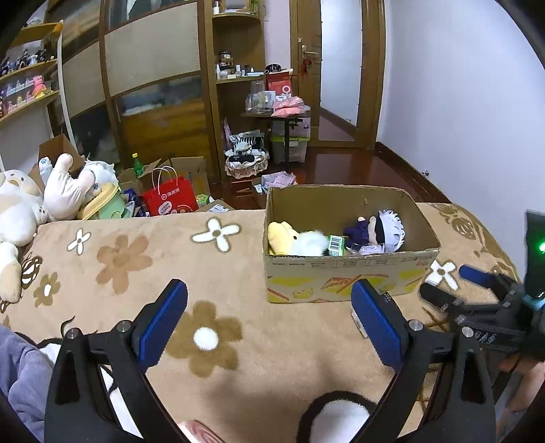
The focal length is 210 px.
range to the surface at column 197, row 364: 21.9 cm
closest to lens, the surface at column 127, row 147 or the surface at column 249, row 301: the surface at column 249, row 301
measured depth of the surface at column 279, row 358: 22.9 cm
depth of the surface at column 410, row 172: 149.2 cm
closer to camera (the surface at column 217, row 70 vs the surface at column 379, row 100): the surface at column 217, row 70
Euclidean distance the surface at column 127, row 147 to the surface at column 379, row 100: 223.8 cm
